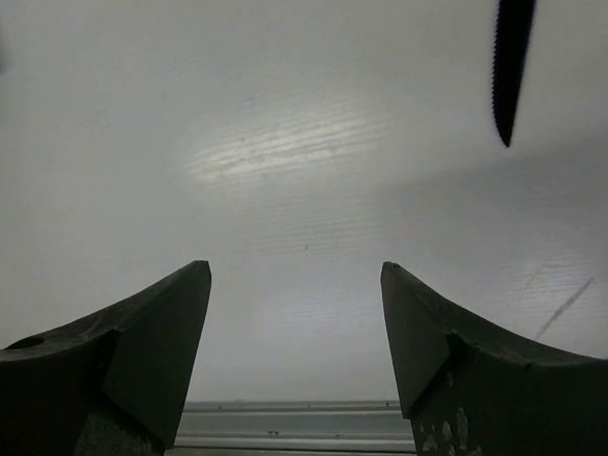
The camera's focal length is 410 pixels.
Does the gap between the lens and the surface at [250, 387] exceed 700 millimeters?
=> No
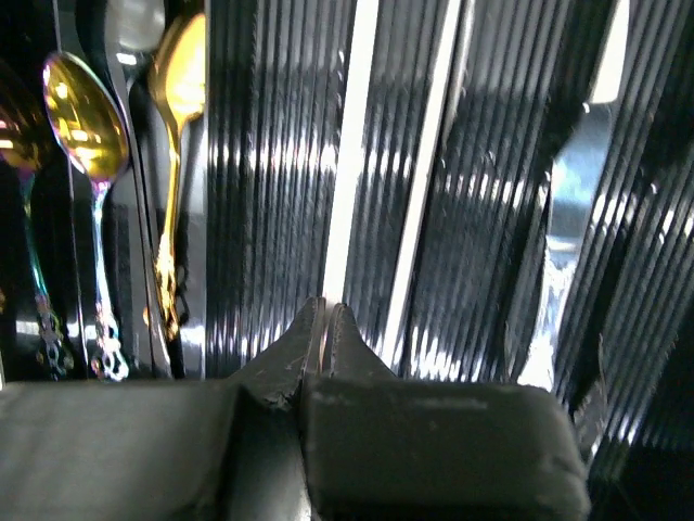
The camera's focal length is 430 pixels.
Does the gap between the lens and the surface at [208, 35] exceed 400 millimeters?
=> No
